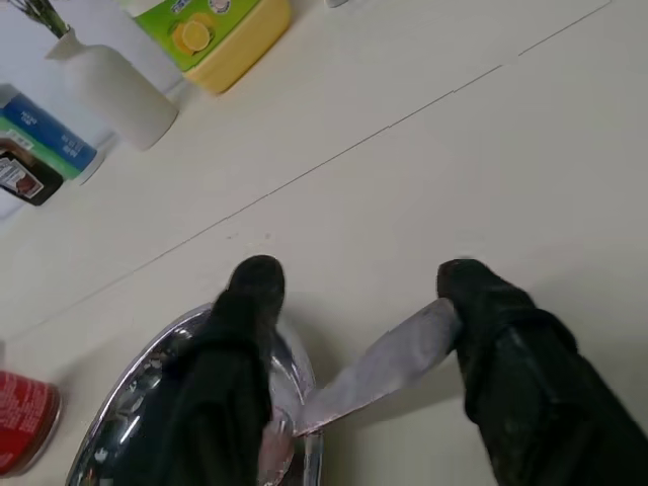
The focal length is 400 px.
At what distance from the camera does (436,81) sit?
0.802 feet

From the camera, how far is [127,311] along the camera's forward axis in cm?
30.5

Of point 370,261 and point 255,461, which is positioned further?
point 370,261

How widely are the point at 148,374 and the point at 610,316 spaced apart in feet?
0.694

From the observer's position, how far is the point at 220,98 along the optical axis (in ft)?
1.514

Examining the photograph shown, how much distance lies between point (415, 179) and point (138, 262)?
25.1 cm

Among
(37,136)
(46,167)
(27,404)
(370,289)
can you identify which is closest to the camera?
(370,289)

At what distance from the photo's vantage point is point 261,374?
78 mm

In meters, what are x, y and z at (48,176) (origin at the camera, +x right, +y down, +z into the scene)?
(-0.460, -0.114, 0.672)

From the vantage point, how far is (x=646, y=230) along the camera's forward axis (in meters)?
0.132

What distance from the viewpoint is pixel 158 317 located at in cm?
27.3

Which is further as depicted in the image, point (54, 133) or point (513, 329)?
point (54, 133)

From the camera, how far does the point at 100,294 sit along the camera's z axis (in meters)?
0.351

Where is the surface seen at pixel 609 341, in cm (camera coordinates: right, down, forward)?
(8.8, 3.0, 12.0)

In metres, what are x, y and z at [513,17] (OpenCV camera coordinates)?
(0.117, -0.135, 0.236)

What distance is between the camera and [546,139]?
0.175m

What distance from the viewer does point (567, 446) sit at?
0.061 meters

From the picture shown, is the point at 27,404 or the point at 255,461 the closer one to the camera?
the point at 255,461

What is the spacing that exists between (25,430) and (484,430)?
0.957 feet

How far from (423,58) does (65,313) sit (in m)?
0.379

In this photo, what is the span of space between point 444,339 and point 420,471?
0.065 metres

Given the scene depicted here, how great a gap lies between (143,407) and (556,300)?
0.204 m

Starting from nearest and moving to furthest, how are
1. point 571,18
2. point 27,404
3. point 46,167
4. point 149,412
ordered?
1. point 149,412
2. point 571,18
3. point 27,404
4. point 46,167
